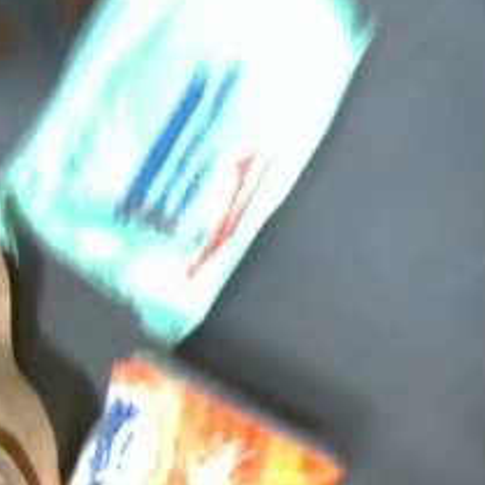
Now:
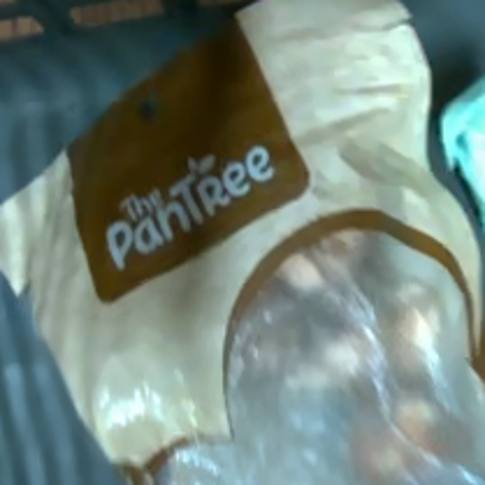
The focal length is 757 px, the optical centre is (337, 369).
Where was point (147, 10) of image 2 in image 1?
out of view
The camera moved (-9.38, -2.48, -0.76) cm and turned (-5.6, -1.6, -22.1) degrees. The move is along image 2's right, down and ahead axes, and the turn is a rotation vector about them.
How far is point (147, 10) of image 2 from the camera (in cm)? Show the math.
Same point in image 1: out of view, so can't triangulate
Depth by eye ≈ 21.6 cm
